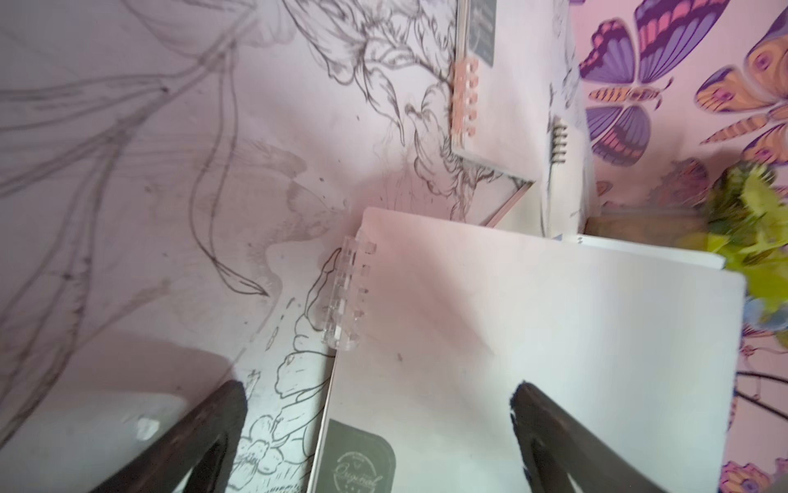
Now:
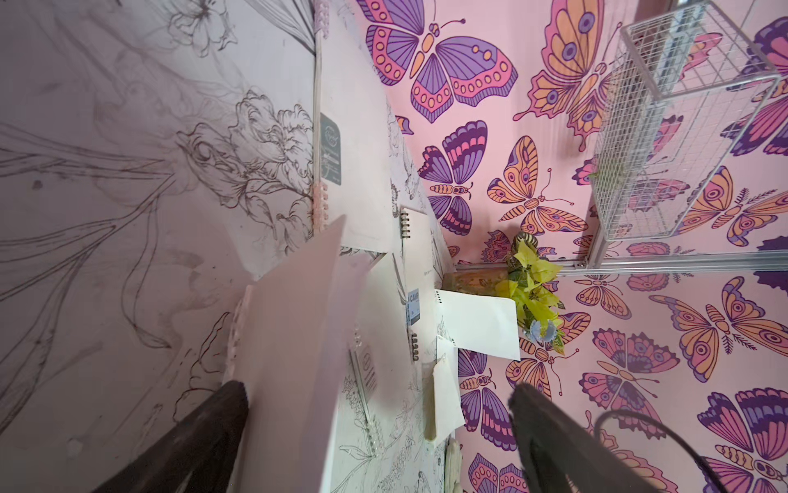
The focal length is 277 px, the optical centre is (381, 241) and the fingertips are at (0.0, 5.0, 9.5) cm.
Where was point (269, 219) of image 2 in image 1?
[395, 111]
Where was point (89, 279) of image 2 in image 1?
[135, 180]
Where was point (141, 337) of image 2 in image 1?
[224, 277]
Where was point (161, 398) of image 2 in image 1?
[258, 363]
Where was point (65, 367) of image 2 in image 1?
[117, 317]
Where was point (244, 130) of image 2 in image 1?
out of view
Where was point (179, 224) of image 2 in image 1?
[270, 102]
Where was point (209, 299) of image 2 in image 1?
[316, 228]
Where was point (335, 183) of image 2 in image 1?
[486, 62]
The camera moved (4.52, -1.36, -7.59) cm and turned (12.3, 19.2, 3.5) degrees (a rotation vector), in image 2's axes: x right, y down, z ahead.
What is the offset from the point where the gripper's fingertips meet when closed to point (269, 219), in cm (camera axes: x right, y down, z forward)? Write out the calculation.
Match in image 1: (395, 111)
Lens distortion: small, but non-square pixels can throw off triangulation
Estimated depth: about 22.3 cm
Right of the camera = (x - centre x) * depth / focal length = (269 - 381) * 22.3 / 277 = -9.0 cm
Down from the camera = (y - centre y) * depth / focal length = (219 - 241) * 22.3 / 277 = -1.8 cm
From the fingertips = (right, down, depth) - fingertips = (-9.0, -1.8, 22.3) - (0.0, 5.0, 9.5) = (-9.0, -6.8, 12.8) cm
Would the fingertips close on that exact spot? no
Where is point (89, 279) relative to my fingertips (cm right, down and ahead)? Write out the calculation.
Match in image 1: (135, 180)
Lens distortion: small
With the camera's turn undone = (135, 180) rotated by (-12.3, -19.2, -3.5) degrees = (-106, 252)
Disparity in x = -106 - 89 = -195 px
Pixels from centre = -106 - 381 = -487 px
Depth = (focal length * move right - pixels from centre * move ahead) / disparity = (277 * 4.52 - (-487) * (-7.59)) / (-195) = (1252.04 - 3696.33) / (-195) = -2444.29 / (-195) = 12.5 cm
Right of the camera = (x - centre x) * depth / focal length = (89 - 381) * 12.5 / 277 = -13.2 cm
Down from the camera = (y - centre y) * depth / focal length = (279 - 241) * 12.5 / 277 = 1.7 cm
From the fingertips = (right, down, depth) - fingertips = (-13.2, 1.7, 12.5) - (0.0, 5.0, 9.5) = (-13.2, -3.3, 3.0) cm
Would the fingertips close on that exact spot? no
